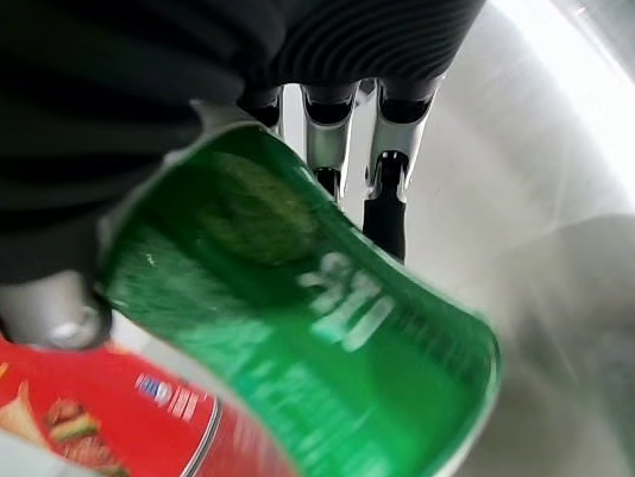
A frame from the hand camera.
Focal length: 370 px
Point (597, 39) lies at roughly 8 inches from the camera.
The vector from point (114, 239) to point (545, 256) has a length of 8 inches.
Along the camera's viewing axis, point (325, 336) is 3 inches out.
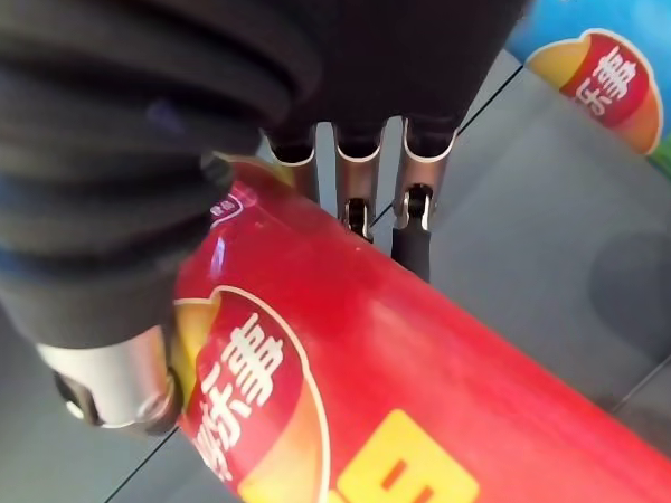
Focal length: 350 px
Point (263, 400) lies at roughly 3 inches from the camera.
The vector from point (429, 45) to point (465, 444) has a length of 3 inches.
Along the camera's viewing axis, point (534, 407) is 3 inches out.
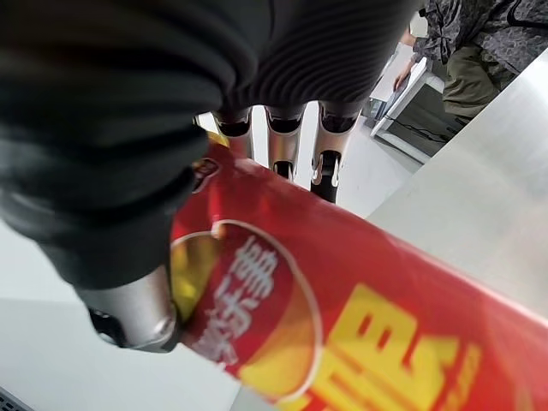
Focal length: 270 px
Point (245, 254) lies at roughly 3 inches from the camera.
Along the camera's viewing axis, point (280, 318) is 3 inches out.
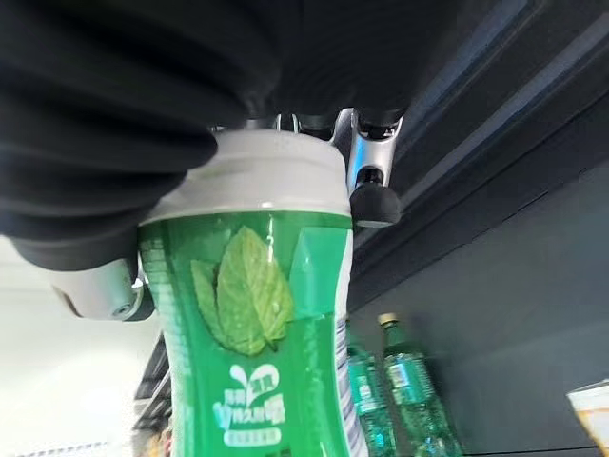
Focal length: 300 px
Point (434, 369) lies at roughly 19 inches from the camera.
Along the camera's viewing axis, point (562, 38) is 10 inches out.
